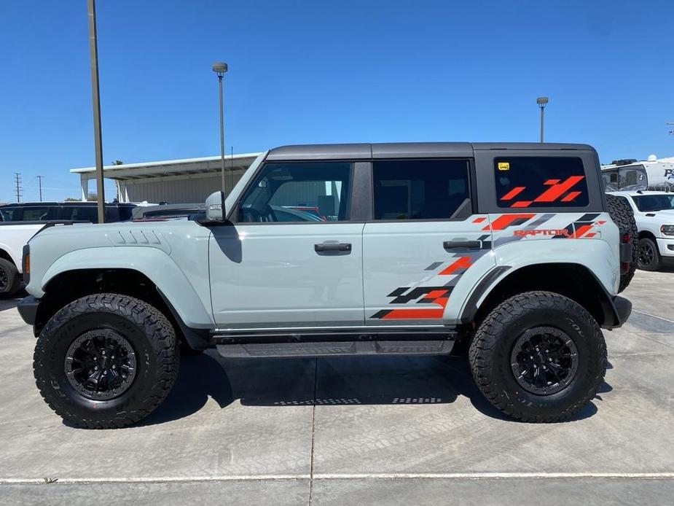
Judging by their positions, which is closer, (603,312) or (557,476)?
(557,476)

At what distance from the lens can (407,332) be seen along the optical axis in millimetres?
3488

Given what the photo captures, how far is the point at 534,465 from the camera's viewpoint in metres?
2.91

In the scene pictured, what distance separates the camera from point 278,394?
159 inches

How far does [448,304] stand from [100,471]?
2.47 m

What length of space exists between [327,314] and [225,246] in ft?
2.85

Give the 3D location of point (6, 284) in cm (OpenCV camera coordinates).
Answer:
(-561, 54, 820)

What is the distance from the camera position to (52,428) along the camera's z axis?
3486 millimetres

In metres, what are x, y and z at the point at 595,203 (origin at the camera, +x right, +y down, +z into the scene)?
(1.89, -0.36, 3.52)

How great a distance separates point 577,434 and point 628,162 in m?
16.1

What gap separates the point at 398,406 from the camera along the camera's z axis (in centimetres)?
381

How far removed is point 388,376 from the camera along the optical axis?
14.6ft

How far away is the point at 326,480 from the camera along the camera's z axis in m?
2.78

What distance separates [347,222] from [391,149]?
25.5 inches

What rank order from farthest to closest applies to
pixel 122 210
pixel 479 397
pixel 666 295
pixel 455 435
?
pixel 122 210, pixel 666 295, pixel 479 397, pixel 455 435

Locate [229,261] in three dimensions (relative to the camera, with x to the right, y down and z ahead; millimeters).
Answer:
(-755, 59, 3402)

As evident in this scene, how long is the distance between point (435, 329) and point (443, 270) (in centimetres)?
44

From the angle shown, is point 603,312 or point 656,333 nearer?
point 603,312

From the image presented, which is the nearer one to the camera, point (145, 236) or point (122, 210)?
point (145, 236)

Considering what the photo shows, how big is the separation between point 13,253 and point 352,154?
23.6 ft

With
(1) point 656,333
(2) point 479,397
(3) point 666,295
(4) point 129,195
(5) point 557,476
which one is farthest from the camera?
(4) point 129,195

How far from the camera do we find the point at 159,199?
1304 inches

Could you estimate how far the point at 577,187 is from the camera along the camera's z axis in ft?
11.6
